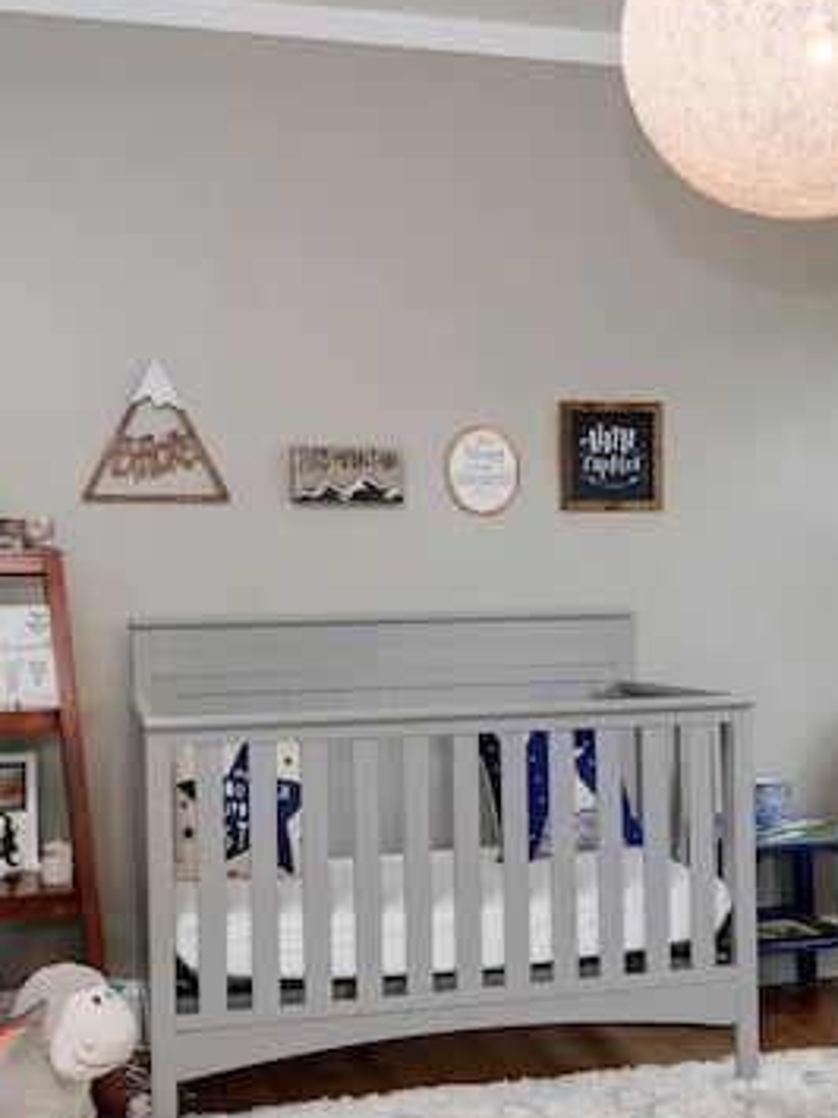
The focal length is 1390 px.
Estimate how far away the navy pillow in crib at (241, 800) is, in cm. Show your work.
Endpoints: (239, 743), (239, 876)
Real span ≈ 30.9 cm
Span in pixels = 876 - 743 = 133 px
Distance = focal length × real span / span in pixels = 1390 × 30.9 / 133 = 322.9 cm
